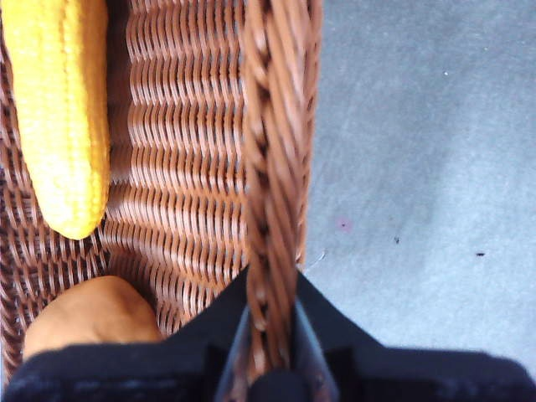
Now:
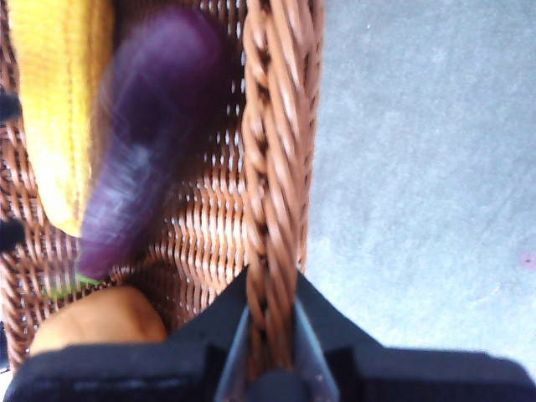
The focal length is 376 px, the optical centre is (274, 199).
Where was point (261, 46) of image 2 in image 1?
moved
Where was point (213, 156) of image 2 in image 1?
moved
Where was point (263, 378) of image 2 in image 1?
on the gripper
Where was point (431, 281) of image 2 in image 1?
hidden
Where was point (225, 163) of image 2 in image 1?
moved
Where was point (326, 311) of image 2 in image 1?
on the gripper
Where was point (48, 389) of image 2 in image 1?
on the gripper
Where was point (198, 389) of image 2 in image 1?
on the gripper
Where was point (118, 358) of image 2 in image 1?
on the gripper
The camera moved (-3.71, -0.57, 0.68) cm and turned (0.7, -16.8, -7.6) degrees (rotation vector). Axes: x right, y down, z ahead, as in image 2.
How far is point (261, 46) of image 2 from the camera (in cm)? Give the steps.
Same point in image 1: it moved, so can't triangulate
Depth ≈ 9.3 cm
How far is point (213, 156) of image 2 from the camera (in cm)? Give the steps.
Same point in image 1: it moved, so can't triangulate
Depth ≈ 17.1 cm
